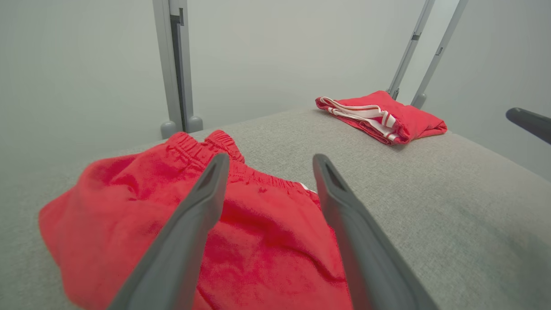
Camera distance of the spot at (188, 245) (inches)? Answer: Roughly 2.6 inches
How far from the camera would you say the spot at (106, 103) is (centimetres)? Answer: Roughly 47.2 centimetres
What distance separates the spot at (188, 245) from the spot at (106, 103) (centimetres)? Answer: Roughly 54.7 centimetres
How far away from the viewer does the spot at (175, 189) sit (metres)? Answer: Roughly 0.167 metres
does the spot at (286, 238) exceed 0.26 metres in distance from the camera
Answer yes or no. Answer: No
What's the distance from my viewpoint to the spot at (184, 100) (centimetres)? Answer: Roughly 56.6 centimetres
